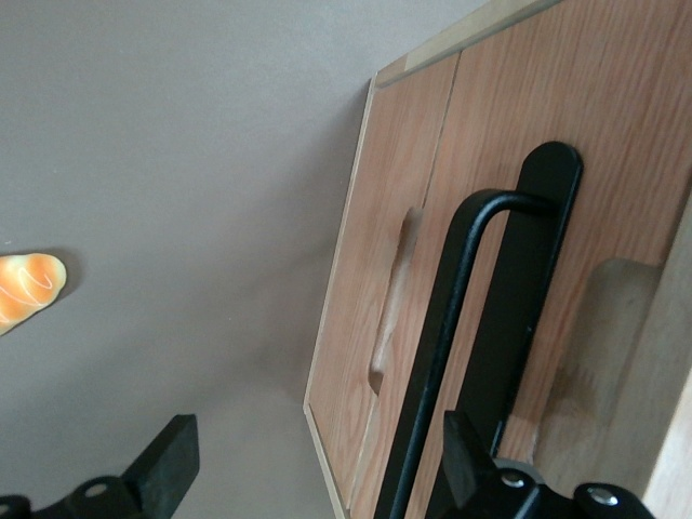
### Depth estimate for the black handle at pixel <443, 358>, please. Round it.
about 6 inches

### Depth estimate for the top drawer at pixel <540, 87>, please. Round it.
about 6 inches

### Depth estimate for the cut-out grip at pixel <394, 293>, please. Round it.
about 10 inches

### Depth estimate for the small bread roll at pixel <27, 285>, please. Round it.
about 12 inches

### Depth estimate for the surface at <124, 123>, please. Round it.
about 12 inches

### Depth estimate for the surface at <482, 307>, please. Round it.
about 7 inches

